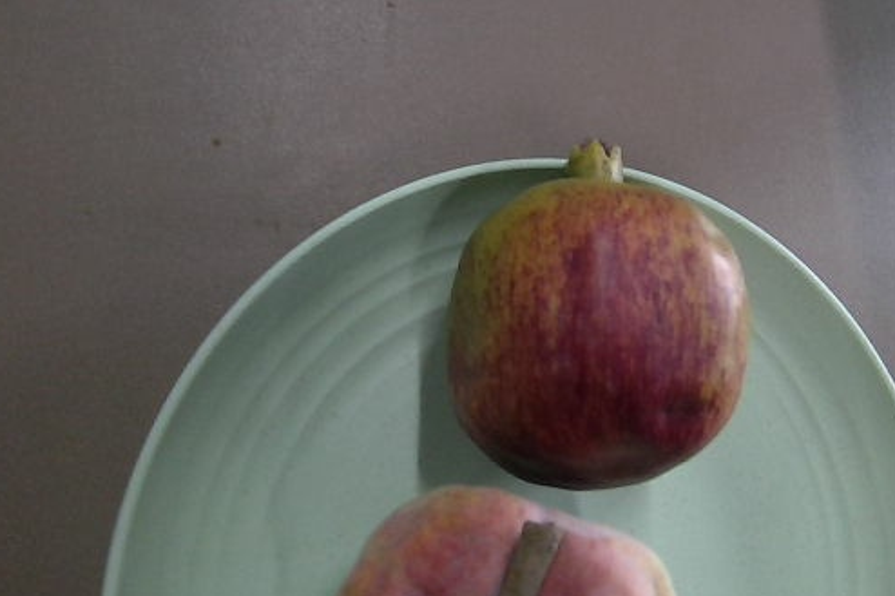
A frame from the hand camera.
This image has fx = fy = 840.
Width of the red-green crowned fruit located at <598, 314> please. No need to be exact.
Answer: Something like 0.08 m.
Tell me how far into the scene the green plate located at <305, 421> sits, measured from the camera. No need to be exact.
Answer: Its depth is about 0.21 m.
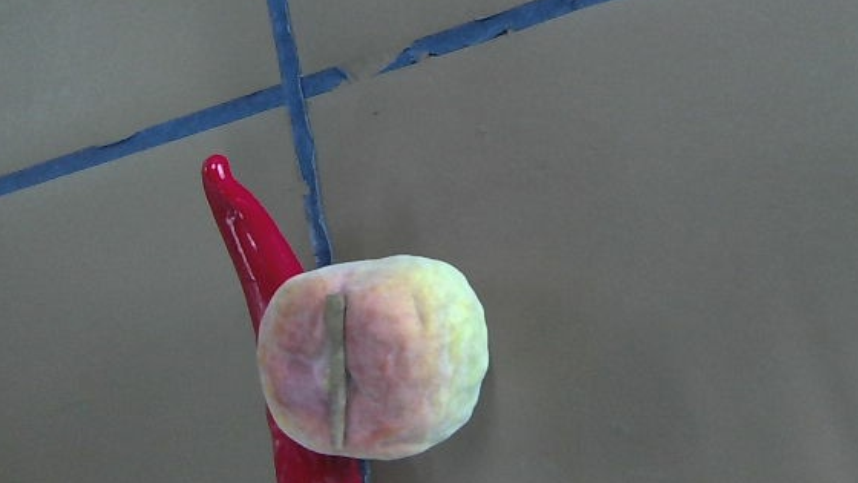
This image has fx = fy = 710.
Width of the pale pink-cream fruit located at <414, 313> please. No need to be exact.
Answer: Something like 0.08 m.
Tell me how far into the scene the pale pink-cream fruit located at <414, 313> sits, measured from the camera. No need to be exact.
Answer: Its depth is about 0.23 m.
